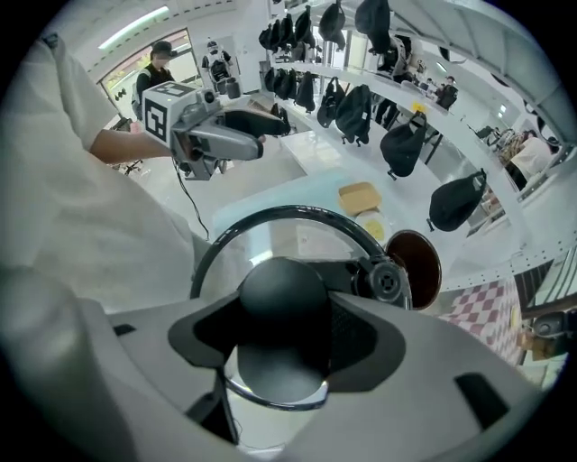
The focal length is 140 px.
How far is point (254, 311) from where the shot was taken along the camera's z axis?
0.288 ft

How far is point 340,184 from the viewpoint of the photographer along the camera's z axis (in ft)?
1.83

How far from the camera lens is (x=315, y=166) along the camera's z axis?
1.27 metres

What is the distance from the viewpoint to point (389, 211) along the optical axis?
498 millimetres

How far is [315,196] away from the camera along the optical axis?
0.53 m

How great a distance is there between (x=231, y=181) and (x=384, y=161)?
144.8cm

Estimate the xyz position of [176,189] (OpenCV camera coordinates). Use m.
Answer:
(-1.437, -0.482, 1.442)

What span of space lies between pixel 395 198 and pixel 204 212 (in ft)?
5.09

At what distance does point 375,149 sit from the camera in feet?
2.25

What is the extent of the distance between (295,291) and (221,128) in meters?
0.19

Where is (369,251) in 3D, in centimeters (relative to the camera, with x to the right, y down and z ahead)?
(8.6, 2.5, 12.9)

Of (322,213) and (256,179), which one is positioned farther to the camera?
(256,179)

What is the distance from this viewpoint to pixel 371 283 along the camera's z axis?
102mm

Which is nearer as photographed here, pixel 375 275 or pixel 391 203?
pixel 375 275

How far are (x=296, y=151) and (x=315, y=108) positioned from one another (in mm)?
659

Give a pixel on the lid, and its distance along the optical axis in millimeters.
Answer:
(297, 237), 144 millimeters

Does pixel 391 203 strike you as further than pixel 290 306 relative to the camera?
Yes

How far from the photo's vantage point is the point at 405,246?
35.7 centimetres

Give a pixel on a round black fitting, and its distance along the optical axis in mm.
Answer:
(389,281), 101 mm
